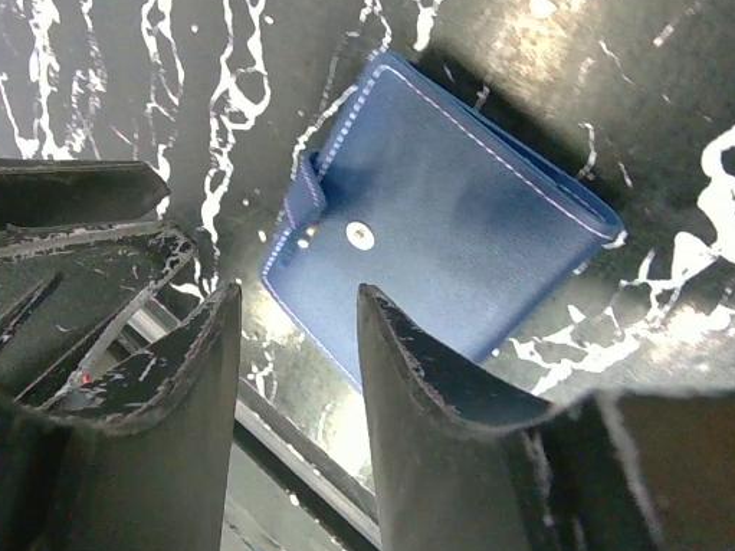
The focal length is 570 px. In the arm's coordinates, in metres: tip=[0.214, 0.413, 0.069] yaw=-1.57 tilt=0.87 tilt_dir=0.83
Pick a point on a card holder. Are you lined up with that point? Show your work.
Card holder: at (422, 203)
Going straight down, the gripper lands at: (378, 261)
Offset right in the picture ≈ 0.014 m
Offset up in the picture ≈ 0.022 m
Picture right, in the arm's axes = (cos(yaw), sin(yaw)) = (cos(-1.57), sin(-1.57)) = (0.001, -1.000)
Picture up, in the arm's axes = (-sin(yaw), cos(yaw)) = (1.000, 0.001)
Move = offset right × picture right + offset up × picture up = 0.014 × (0.001, -1.000) + 0.022 × (1.000, 0.001) = (0.022, -0.014) m
New position = tip + move = (0.214, 0.413) + (0.022, -0.014) = (0.236, 0.399) m
Distance to move = √(0.022² + (-0.014)²) = 0.026 m
Lined up (within 0.02 m)? 0.026 ≥ 0.02, so no
